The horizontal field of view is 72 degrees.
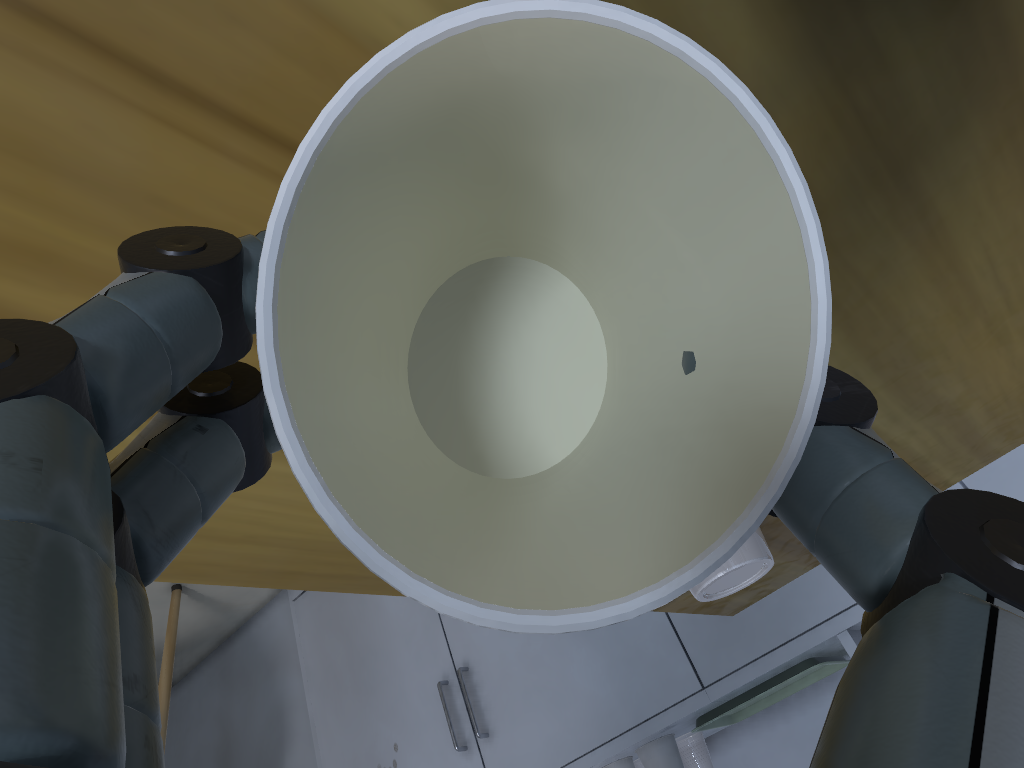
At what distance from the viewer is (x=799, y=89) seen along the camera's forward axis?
230 mm

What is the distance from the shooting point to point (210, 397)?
109mm

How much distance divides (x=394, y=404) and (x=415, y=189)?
4.6cm

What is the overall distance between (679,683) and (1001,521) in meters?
1.22

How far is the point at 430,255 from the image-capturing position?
0.15 metres

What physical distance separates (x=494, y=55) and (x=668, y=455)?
2.65 inches

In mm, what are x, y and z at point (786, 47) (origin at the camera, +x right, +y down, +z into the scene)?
(83, -102, 215)

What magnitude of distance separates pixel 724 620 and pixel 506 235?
1144mm

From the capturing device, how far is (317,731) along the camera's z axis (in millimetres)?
1730

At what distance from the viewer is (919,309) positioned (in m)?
0.38

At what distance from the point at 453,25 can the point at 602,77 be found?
2.4cm

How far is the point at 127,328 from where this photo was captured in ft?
0.27

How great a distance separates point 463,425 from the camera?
16.6cm

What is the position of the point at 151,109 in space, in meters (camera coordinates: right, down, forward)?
(-0.084, -0.064, 0.166)

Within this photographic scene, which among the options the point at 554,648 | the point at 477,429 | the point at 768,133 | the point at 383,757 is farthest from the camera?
the point at 383,757

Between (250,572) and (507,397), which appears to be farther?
(250,572)

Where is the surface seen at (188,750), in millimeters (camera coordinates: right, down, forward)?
(-948, 1074, 2077)

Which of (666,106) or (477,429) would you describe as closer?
(666,106)

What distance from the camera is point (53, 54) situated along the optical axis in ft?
0.49

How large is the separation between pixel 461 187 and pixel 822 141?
0.585ft

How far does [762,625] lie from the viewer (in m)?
1.12

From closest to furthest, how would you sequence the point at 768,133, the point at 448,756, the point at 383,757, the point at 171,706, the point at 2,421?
the point at 2,421 < the point at 768,133 < the point at 448,756 < the point at 383,757 < the point at 171,706
